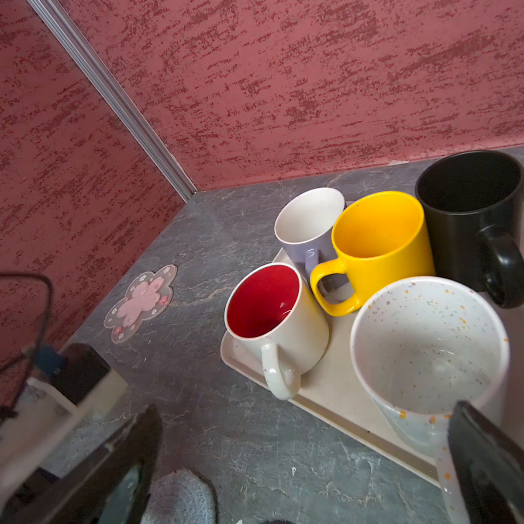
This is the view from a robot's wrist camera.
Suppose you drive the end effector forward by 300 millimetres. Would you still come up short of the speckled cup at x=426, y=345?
No.
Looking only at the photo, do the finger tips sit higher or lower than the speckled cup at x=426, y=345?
Lower.
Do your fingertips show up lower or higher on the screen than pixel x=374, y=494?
Higher.
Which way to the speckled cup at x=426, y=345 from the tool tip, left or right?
Right.
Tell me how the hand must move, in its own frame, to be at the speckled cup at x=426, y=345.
112 millimetres right, 94 millimetres down, 132 millimetres forward.
